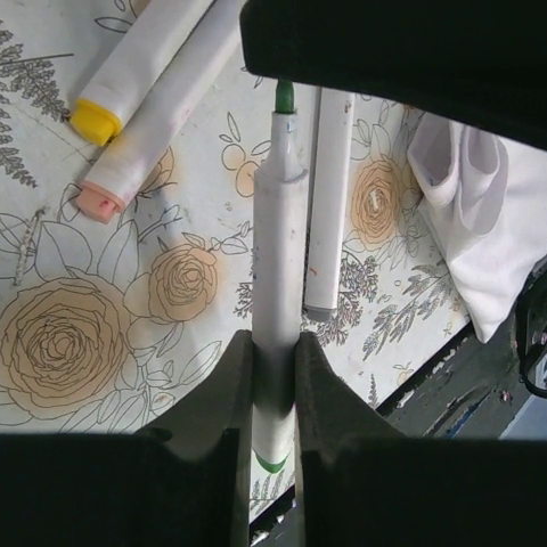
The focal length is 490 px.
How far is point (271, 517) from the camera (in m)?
0.217
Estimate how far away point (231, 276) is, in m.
0.175
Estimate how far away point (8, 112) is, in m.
0.117
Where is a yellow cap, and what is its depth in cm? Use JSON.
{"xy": [95, 122], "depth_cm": 12.3}
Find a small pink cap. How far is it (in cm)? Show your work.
Pixel: (98, 202)
Endpoints: (80, 193), (114, 213)
Apparent size = sqrt((114 - 80)**2 + (213 - 193)**2) = 39 px
Real size ~ 1.1 cm
Depth = focal length * real size / apparent size = 490 * 1.1 / 39 = 13.8 cm
